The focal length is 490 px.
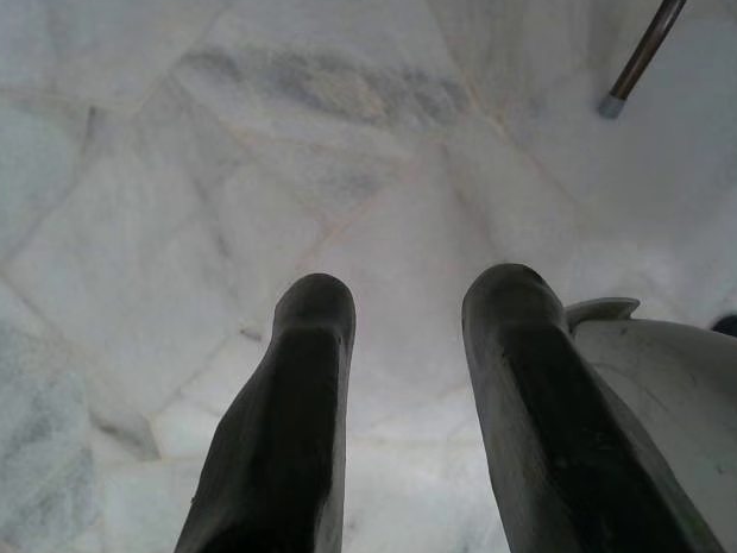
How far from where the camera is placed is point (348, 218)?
0.61 m

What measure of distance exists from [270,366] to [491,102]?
600 millimetres

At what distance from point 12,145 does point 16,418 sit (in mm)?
372

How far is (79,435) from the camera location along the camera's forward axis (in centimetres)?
66.2

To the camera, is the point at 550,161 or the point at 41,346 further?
the point at 41,346

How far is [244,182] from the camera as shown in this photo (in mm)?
620

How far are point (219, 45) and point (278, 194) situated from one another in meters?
0.22

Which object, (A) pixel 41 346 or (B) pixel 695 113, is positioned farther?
(A) pixel 41 346

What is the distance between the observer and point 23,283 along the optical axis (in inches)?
25.99

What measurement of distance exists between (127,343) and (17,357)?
0.16 meters

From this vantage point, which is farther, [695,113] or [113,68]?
[113,68]

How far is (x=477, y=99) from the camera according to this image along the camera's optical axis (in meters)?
0.60

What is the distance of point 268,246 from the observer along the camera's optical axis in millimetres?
619

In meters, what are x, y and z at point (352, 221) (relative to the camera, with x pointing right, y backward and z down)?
(-0.020, -0.606, -0.068)

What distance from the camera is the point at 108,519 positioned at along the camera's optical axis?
66.4 cm

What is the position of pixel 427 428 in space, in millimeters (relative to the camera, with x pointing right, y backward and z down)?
(74, -612, 193)

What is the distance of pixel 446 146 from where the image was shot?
1.980 feet

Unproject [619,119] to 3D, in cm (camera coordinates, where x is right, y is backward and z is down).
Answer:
(30.7, -58.6, -19.2)

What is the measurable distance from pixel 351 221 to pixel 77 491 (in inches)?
20.78

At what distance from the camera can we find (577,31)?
58.7cm

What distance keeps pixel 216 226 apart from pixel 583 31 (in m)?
0.52
